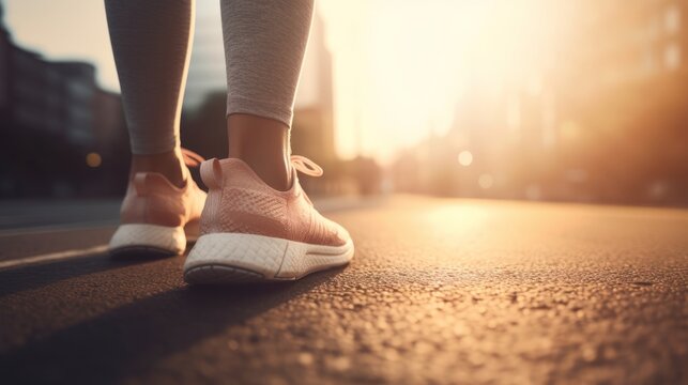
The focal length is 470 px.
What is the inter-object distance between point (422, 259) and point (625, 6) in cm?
3316

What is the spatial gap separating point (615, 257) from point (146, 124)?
1.64 metres

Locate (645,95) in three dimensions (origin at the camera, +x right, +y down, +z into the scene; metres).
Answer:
(12.04, -3.86, 18.92)

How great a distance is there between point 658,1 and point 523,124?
627 inches

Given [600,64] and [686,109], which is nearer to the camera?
[686,109]

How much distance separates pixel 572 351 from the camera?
0.62m

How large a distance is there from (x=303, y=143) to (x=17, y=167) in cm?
2188

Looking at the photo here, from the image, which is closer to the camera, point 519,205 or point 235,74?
point 235,74

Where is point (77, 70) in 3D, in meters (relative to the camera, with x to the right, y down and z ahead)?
(-28.97, -13.32, 51.56)

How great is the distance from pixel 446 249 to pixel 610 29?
109 feet

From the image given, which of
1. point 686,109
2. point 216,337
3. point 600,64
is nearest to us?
point 216,337

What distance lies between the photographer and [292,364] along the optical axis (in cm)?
59

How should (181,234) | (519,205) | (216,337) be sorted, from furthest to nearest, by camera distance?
1. (519,205)
2. (181,234)
3. (216,337)

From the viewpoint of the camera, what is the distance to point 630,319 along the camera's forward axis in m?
0.76

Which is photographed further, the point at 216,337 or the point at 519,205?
the point at 519,205

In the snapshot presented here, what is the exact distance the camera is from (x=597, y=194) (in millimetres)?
23078

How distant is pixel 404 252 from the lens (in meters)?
1.79

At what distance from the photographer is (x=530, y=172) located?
32.5 meters

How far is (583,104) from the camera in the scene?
25.5 metres

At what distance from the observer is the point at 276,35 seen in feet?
3.85

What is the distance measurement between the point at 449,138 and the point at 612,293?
71.7m

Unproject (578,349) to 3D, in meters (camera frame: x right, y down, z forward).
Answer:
(0.31, 0.21, 0.63)

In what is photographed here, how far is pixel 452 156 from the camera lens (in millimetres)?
65000
